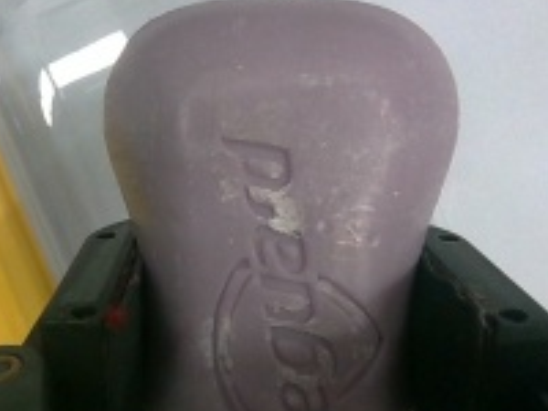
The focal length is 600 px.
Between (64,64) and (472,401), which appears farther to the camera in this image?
(64,64)

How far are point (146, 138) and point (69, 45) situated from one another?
11.1 cm

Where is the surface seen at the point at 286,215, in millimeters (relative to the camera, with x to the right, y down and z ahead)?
(1, 1, 73)

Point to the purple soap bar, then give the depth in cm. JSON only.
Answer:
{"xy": [280, 261], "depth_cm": 7.3}

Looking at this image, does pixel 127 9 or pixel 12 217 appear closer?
pixel 12 217

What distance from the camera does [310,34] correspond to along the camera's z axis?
7.5 cm

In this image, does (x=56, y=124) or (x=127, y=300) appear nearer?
(x=127, y=300)

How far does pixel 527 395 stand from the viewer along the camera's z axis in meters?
0.07

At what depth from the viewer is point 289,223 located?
0.07 meters

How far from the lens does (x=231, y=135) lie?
7.2 cm

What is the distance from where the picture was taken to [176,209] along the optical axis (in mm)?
73

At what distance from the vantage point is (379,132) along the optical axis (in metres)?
0.07

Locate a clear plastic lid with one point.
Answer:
(47,45)

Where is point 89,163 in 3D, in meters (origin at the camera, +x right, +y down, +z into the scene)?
(-0.053, -0.012, 0.166)

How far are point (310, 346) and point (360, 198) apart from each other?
0.063ft

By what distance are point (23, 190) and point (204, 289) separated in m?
0.11

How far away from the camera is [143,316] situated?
0.265 ft

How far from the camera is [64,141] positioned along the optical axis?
0.17m
